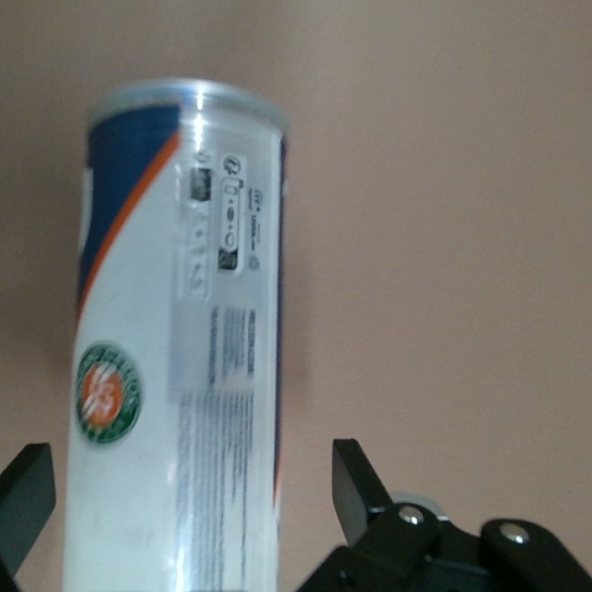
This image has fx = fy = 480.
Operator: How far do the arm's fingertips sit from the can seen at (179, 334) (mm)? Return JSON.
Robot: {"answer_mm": 62}
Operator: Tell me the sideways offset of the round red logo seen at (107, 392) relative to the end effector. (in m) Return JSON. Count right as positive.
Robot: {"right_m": -0.021}
